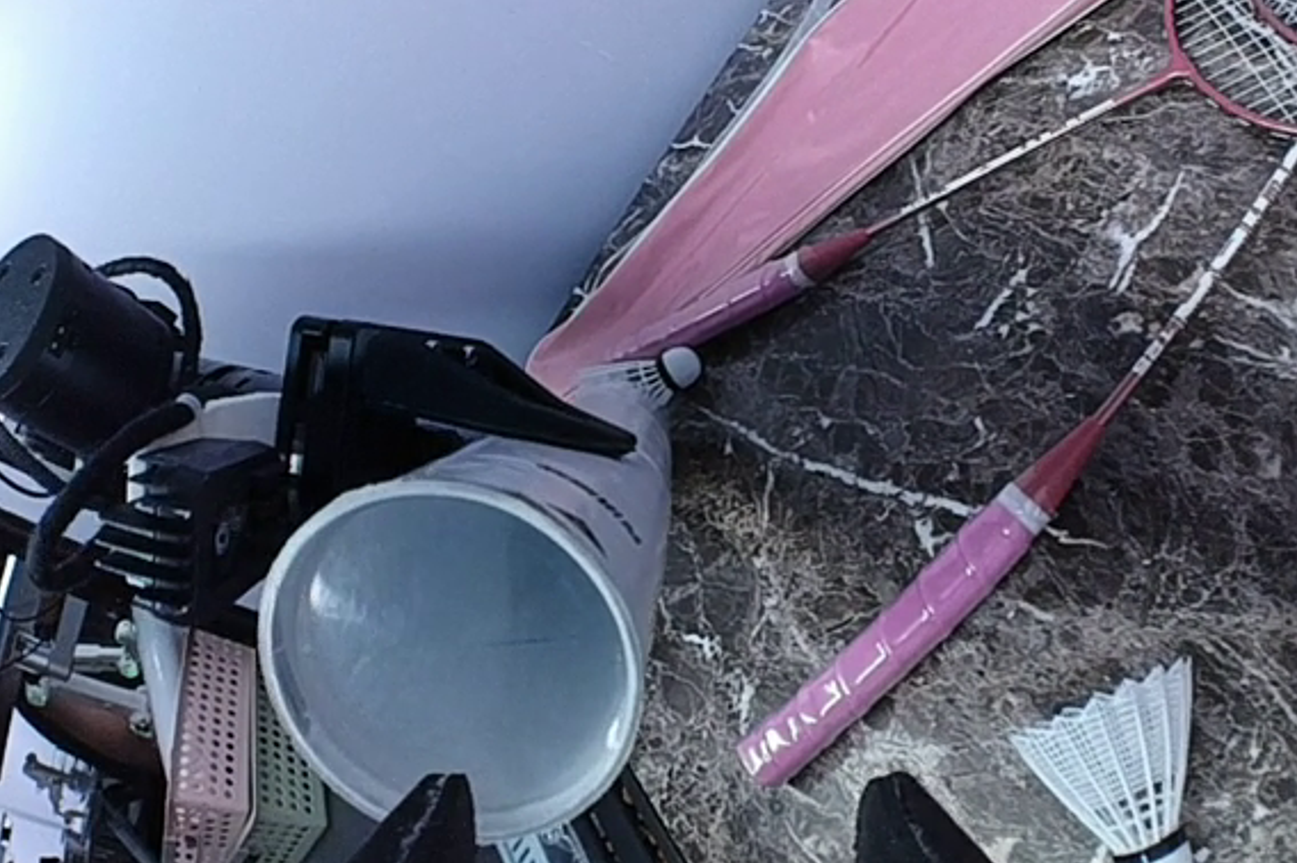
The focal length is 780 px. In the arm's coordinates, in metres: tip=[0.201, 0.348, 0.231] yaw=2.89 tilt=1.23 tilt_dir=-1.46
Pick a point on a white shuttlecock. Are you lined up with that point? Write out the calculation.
White shuttlecock: pixel (1108, 756)
Spot straight below the gripper: (1089, 827)
Offset right in the picture ≈ 0.013 m
Offset up in the picture ≈ 0.020 m
Picture right, in the arm's axes = (cos(yaw), sin(yaw)) = (cos(2.89), sin(2.89)) = (-0.969, 0.249)
Picture up, in the arm's axes = (-sin(yaw), cos(yaw)) = (-0.249, -0.969)
Move = offset right × picture right + offset up × picture up = 0.013 × (-0.969, 0.249) + 0.020 × (-0.249, -0.969) = (-0.018, -0.016) m
Target = tip + move = (0.201, 0.348) + (-0.018, -0.016) = (0.183, 0.332) m
Distance to move = √((-0.018)² + (-0.016)²) = 0.024 m
Lined up (within 0.02 m)? 0.024 ≥ 0.02, so no
